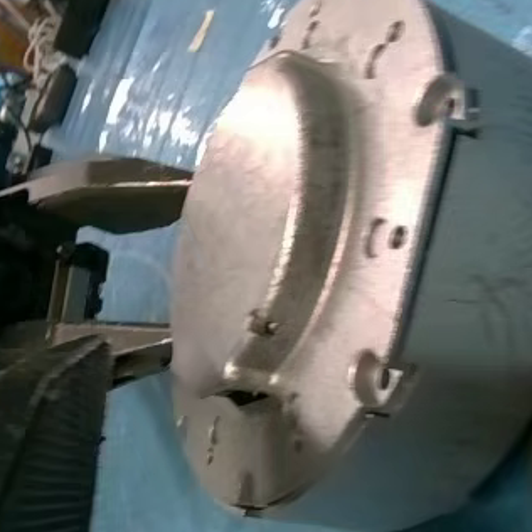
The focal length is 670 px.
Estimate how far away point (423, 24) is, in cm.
8.6
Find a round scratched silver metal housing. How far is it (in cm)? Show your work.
Location: (384, 223)
Endpoints: (279, 517), (467, 26)
Size in the image = √((467 − 279)² + (517 − 26)²) = 526 px
Physical size ≈ 7.3 cm
Depth = focal length × physical size / size in the image = 670 × 7.3 / 526 = 9.3 cm
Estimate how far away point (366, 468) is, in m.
0.088
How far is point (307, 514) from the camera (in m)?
0.097
